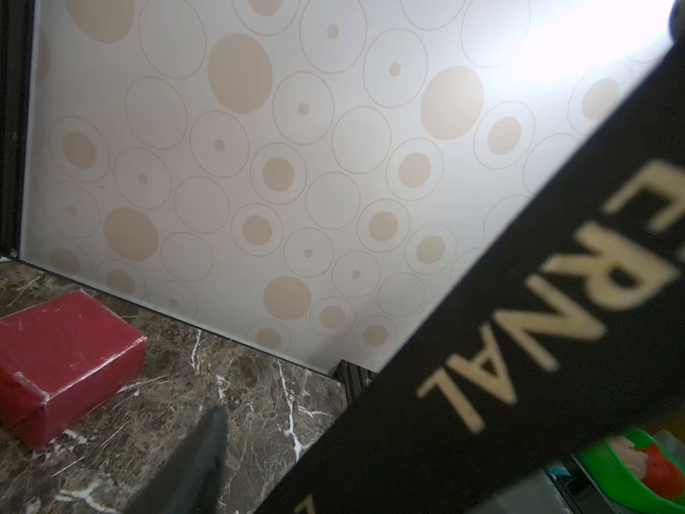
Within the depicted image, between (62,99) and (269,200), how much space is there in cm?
37.3

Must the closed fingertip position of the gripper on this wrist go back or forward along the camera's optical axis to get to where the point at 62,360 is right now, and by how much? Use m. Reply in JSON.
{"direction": "forward", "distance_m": 0.207}

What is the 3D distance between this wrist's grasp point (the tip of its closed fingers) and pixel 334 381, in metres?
0.57

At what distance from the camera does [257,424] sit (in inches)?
17.81

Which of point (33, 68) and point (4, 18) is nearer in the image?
point (4, 18)

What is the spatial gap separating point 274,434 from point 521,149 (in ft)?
2.06

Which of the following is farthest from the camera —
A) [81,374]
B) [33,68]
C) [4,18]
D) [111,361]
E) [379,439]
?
[33,68]

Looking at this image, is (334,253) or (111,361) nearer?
(111,361)

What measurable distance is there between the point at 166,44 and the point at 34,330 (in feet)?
1.39

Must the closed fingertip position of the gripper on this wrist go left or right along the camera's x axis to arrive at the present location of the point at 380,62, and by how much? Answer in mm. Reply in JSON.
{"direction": "right", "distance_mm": 70}

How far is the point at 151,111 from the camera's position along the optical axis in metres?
0.45

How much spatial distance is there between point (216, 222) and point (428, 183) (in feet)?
1.35

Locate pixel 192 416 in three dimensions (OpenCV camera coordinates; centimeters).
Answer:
(-22.4, 22.2, 40.7)

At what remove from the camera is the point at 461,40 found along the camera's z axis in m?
0.48

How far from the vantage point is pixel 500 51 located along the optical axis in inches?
19.27

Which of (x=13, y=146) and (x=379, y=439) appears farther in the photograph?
(x=13, y=146)

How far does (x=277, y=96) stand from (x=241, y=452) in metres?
0.52

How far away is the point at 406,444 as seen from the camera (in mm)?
60

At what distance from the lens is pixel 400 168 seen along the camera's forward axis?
544 mm

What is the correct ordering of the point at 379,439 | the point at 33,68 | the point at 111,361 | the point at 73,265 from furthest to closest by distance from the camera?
the point at 73,265 > the point at 33,68 > the point at 111,361 > the point at 379,439

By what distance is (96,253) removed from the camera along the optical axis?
534mm

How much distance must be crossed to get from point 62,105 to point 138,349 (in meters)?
0.41

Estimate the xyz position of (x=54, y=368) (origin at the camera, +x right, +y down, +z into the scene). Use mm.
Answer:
(-327, 118, 292)

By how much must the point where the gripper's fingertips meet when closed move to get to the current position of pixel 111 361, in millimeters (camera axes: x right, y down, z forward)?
(-283, 73, 240)

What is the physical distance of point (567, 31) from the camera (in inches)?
19.30

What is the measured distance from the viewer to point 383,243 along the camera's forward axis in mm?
599

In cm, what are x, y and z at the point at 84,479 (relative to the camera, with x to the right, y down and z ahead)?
(-28.7, 23.2, 29.0)
